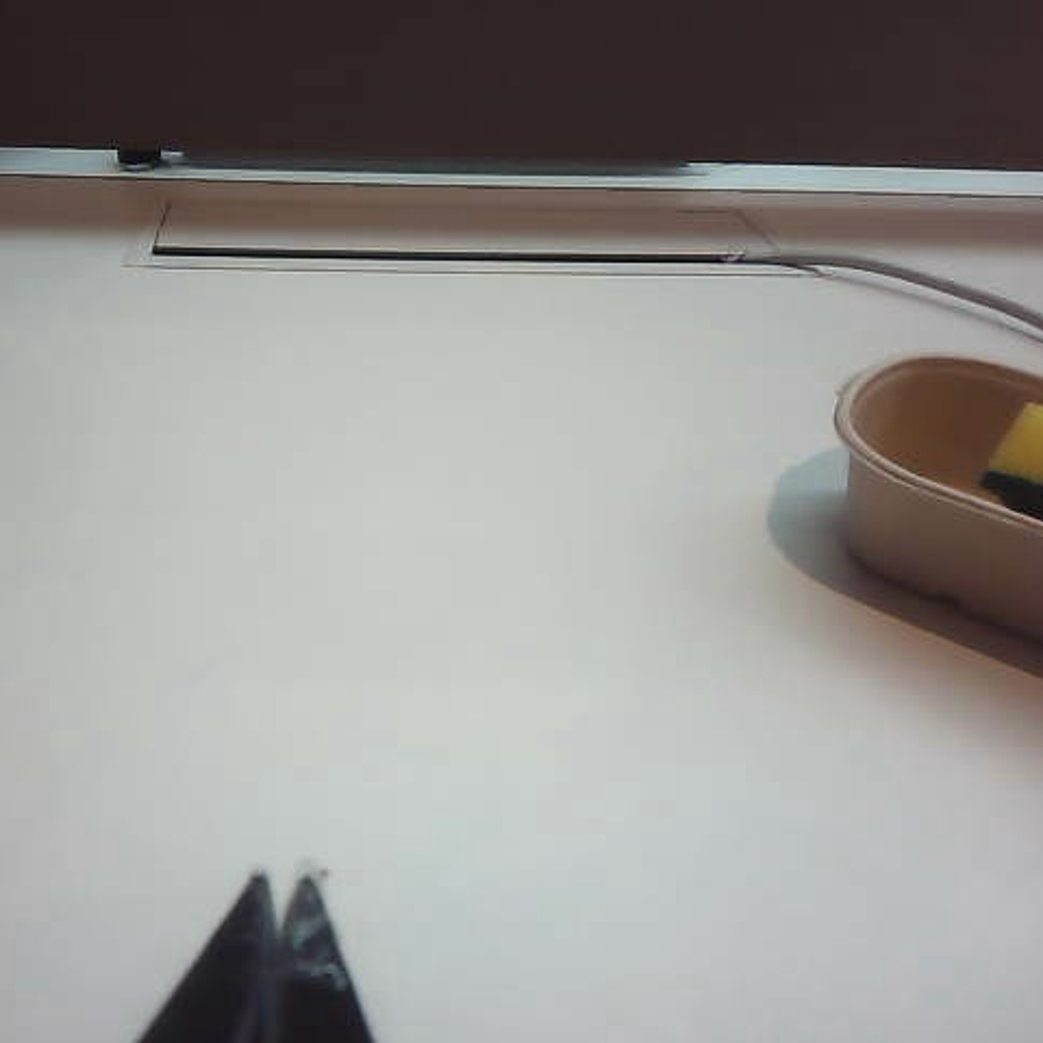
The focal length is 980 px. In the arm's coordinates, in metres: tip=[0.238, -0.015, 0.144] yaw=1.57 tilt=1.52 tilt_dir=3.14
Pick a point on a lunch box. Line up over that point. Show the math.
Lunch box: at (928, 511)
Going straight down, the gripper lands: below the picture
Offset right in the picture ≈ 0.181 m
Offset up in the picture ≈ 0.205 m
Picture right, in the arm's axes = (cos(yaw), sin(yaw)) = (cos(1.57), sin(1.57)) = (0.001, 1.000)
Picture up, in the arm's axes = (-sin(yaw), cos(yaw)) = (-1.000, 0.001)
Move = offset right × picture right + offset up × picture up = 0.181 × (0.001, 1.000) + 0.205 × (-1.000, 0.001) = (-0.205, 0.181) m
New position = tip + move = (0.238, -0.015) + (-0.205, 0.181) = (0.033, 0.166) m
Distance to move = √((-0.205)² + 0.181²) = 0.273 m
Lined up already (within 0.02 m)? 0.273 ≥ 0.02, so no
